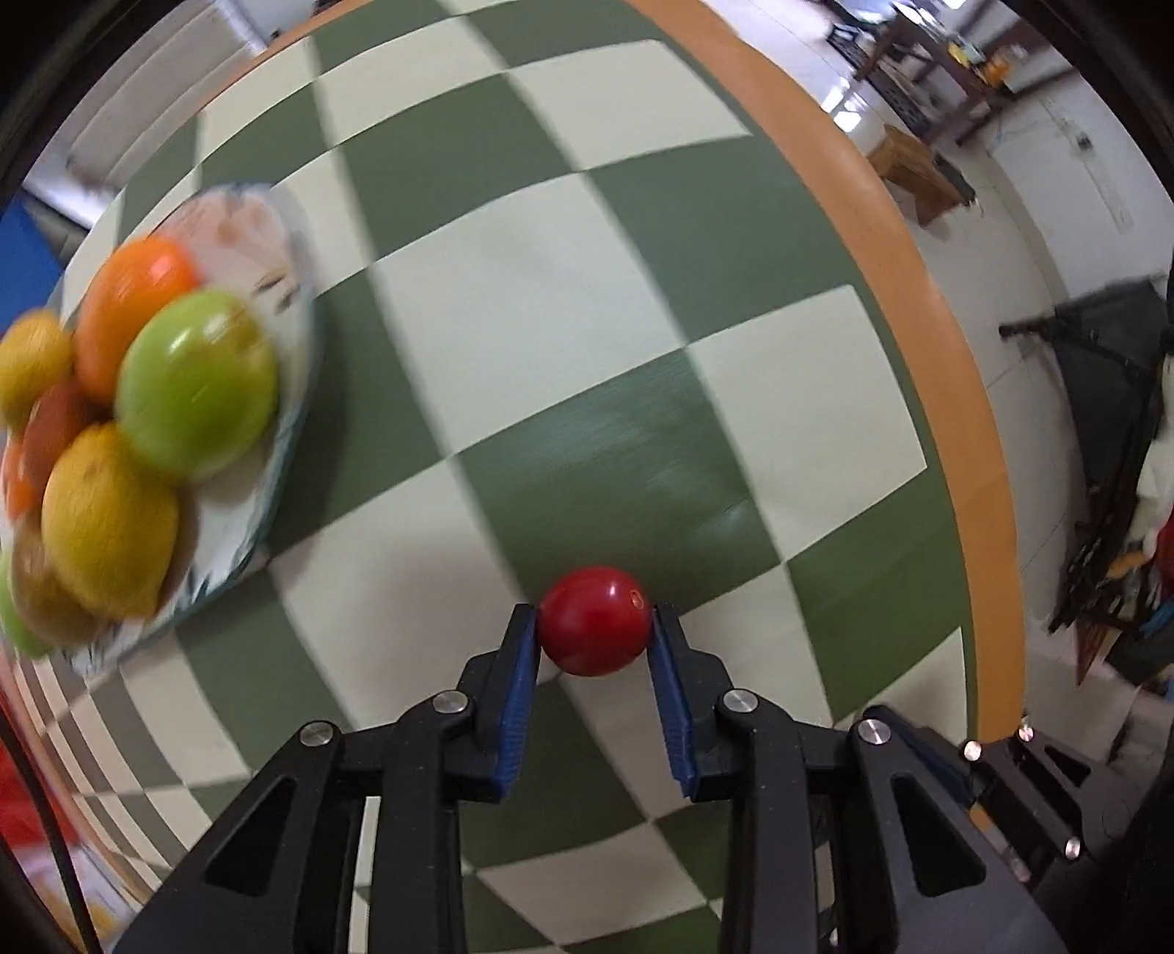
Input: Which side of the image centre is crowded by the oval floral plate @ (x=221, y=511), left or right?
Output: left
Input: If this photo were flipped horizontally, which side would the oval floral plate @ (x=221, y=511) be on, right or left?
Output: right
